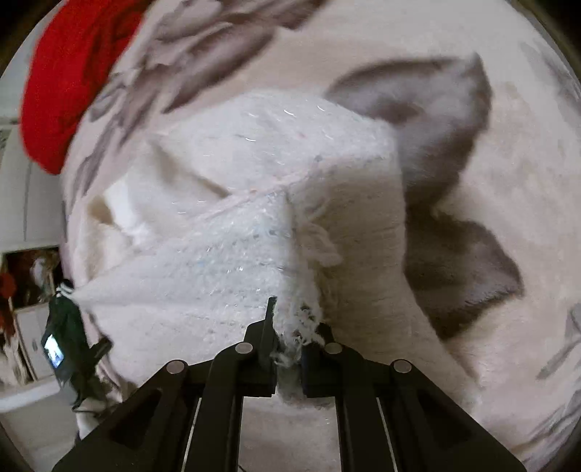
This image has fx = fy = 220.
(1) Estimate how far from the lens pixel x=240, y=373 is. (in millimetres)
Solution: About 73 mm from the camera.
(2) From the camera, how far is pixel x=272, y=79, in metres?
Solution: Estimated at 0.168 m.
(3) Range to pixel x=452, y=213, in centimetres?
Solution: 12.7 cm, roughly.
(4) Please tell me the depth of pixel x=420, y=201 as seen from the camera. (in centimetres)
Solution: Depth: 13.5 cm.
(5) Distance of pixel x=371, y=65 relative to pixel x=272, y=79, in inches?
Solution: ~3.5 in
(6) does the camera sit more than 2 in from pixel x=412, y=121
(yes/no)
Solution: Yes.
